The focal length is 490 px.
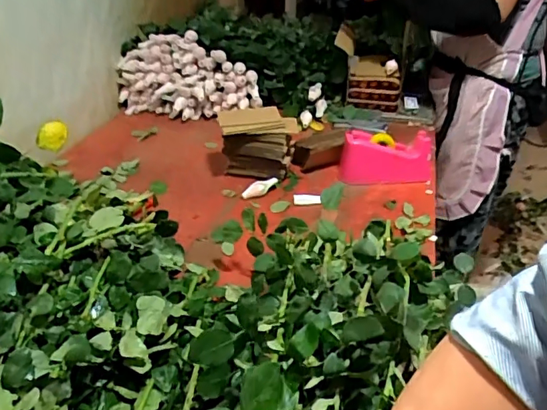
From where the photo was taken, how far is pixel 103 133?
135.1cm

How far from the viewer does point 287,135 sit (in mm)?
1097

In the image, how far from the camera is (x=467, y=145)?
146.2cm

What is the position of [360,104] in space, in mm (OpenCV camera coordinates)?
(265, -306, 1496)

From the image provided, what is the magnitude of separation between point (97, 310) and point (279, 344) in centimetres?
25.9

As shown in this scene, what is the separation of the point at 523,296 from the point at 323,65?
1446 mm

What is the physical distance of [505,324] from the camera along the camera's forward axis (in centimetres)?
32.6

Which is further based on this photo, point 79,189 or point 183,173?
point 183,173

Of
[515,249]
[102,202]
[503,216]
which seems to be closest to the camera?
[102,202]

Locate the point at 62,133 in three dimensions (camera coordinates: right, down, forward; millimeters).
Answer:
(-340, -116, 794)

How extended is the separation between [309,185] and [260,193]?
0.512 feet

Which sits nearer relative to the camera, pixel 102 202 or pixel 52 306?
pixel 52 306

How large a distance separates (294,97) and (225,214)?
2.058 feet

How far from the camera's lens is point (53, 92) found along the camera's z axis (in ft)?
4.704

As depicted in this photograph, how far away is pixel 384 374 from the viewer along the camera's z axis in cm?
49.9

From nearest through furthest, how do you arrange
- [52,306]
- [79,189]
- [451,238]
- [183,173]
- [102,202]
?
[52,306] < [102,202] < [79,189] < [183,173] < [451,238]

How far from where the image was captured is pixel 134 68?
4.695ft

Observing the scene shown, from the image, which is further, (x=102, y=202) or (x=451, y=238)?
(x=451, y=238)

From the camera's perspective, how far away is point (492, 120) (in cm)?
143.5

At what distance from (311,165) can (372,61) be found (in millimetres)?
506

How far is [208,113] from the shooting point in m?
1.454

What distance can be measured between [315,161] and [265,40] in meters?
0.667

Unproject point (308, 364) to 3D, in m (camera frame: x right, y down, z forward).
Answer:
(0.035, 0.161, 0.495)
